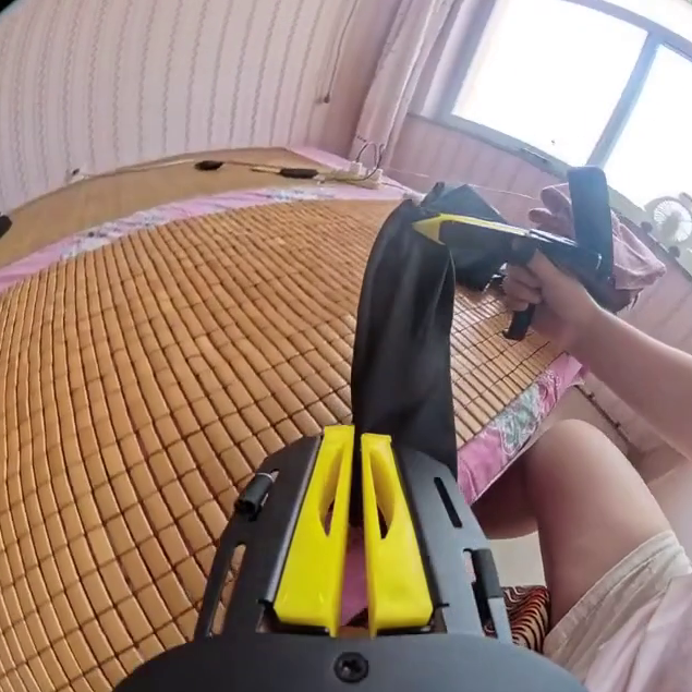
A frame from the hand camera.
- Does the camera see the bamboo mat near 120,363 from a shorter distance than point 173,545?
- nope
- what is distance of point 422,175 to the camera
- ~201.1 cm
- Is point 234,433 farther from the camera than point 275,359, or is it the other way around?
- point 275,359
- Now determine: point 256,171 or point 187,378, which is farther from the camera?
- point 256,171
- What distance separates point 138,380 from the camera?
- ~40.0 cm
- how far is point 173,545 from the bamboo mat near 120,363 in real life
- ~30.2 cm
